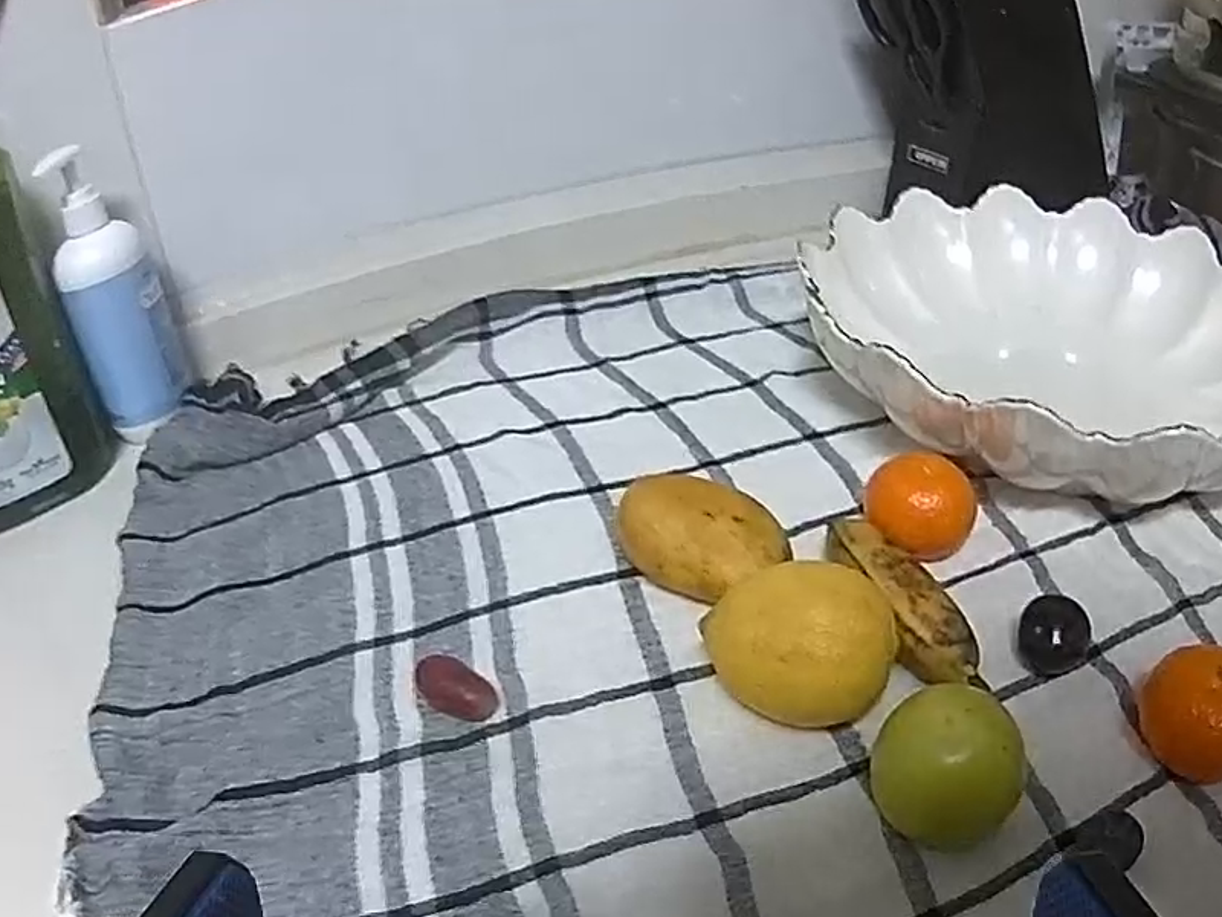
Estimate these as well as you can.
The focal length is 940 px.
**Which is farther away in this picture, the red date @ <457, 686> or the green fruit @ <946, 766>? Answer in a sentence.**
Comparing the red date @ <457, 686> with the green fruit @ <946, 766>, the object at greater depth is the red date.

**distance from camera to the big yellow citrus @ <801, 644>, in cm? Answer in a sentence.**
Relative to the camera, the big yellow citrus @ <801, 644> sits at a depth of 28.9 centimeters.

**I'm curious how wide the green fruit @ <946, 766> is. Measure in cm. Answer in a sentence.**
Side to side, the width of the green fruit @ <946, 766> is about 5.0 centimeters.

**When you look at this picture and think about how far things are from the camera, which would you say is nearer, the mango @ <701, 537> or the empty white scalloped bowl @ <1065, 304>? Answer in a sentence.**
Depth-wise, of the mango @ <701, 537> and the empty white scalloped bowl @ <1065, 304>, the nearer is the mango.

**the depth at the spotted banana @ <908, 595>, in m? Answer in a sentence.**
Looking through the camera, the spotted banana @ <908, 595> is about 0.329 meters away.

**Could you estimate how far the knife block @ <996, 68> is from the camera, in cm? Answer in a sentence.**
Looking through the camera, the knife block @ <996, 68> is about 51.2 centimeters away.

